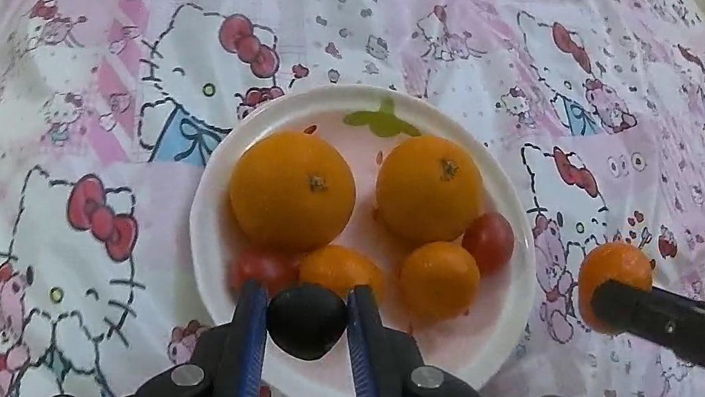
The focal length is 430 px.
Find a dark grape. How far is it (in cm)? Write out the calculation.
Pixel: (306, 322)
Edges: (274, 297), (337, 342)
Size in the image = sqrt((337 - 274)^2 + (342 - 297)^2) = 77 px
True size ≈ 2.2 cm
Depth = focal length * true size / size in the image = 430 * 2.2 / 77 = 12.3 cm
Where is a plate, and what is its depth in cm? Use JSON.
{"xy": [509, 333], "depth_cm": 20.5}
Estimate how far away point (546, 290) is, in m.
0.235
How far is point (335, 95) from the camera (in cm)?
26.0
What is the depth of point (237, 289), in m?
0.194
